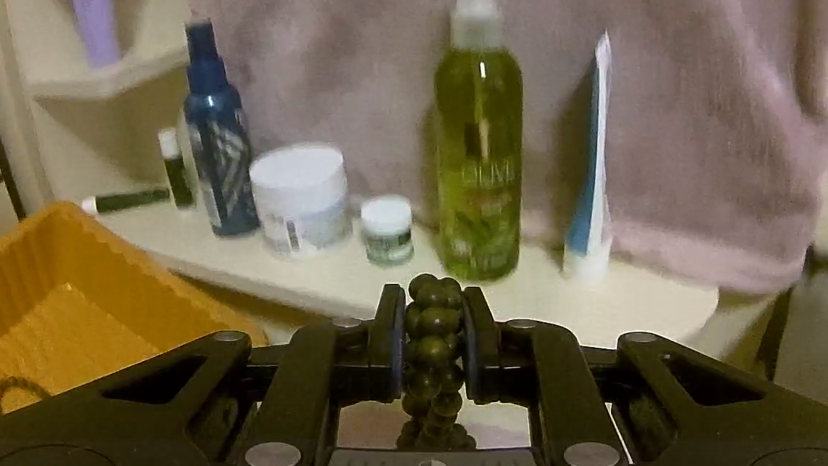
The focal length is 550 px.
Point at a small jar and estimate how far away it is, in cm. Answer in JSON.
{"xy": [386, 219], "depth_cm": 34.0}
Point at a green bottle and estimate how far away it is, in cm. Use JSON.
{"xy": [478, 75], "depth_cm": 28.1}
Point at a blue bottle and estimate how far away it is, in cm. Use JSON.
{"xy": [216, 124], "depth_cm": 35.1}
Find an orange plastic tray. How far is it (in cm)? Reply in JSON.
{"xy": [59, 304], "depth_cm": 36.9}
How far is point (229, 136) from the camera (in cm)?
36.0
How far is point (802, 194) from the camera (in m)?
0.272
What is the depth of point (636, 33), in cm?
27.7
